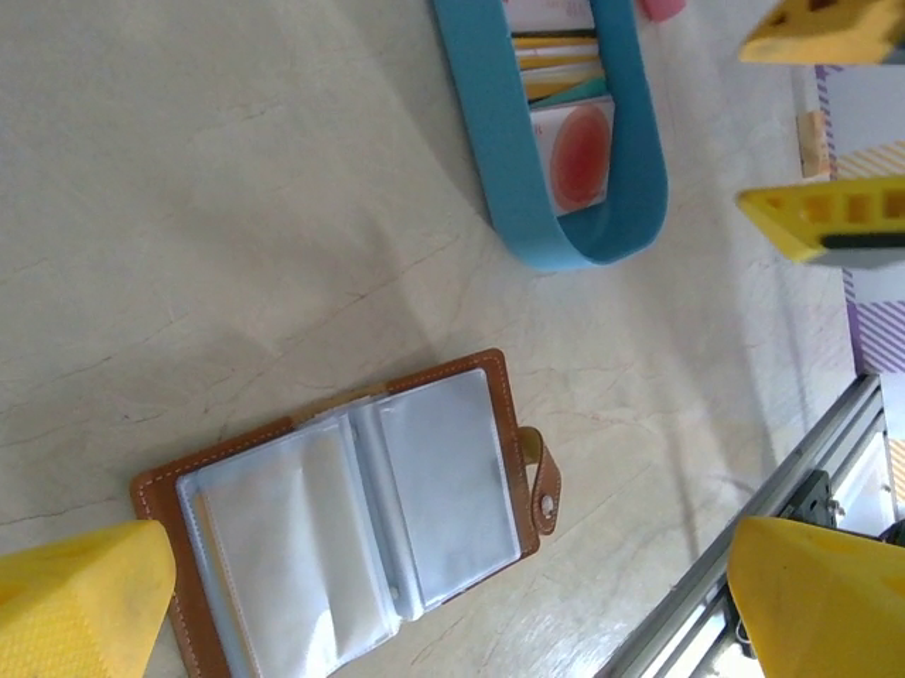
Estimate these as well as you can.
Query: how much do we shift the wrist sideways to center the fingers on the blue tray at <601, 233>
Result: right: 8.8 centimetres
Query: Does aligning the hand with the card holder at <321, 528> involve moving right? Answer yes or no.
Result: no
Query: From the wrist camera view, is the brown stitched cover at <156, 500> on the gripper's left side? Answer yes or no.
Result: yes
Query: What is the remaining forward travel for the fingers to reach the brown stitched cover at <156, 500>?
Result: 7.1 centimetres
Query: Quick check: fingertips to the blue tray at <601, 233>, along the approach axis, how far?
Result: 23.8 centimetres
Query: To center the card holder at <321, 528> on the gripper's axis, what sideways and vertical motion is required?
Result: left: 4.7 centimetres, down: 8.3 centimetres
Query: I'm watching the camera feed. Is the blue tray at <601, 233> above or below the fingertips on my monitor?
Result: above
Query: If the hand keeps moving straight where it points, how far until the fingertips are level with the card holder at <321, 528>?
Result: 8.8 centimetres
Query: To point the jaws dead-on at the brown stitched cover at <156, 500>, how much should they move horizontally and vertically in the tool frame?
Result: left: 9.5 centimetres, down: 5.4 centimetres
